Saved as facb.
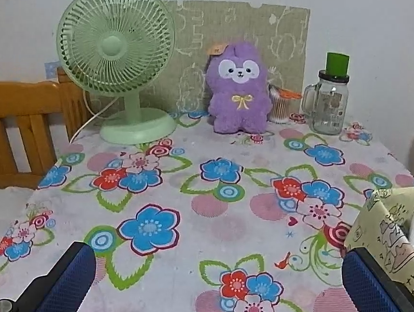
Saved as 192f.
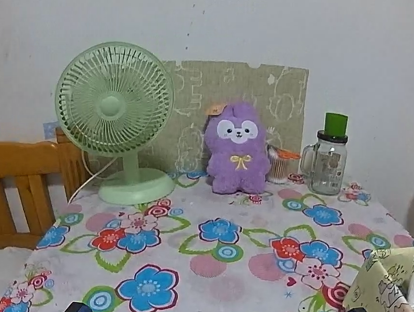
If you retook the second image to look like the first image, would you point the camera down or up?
Down.
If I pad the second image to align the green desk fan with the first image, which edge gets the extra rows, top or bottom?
Bottom.
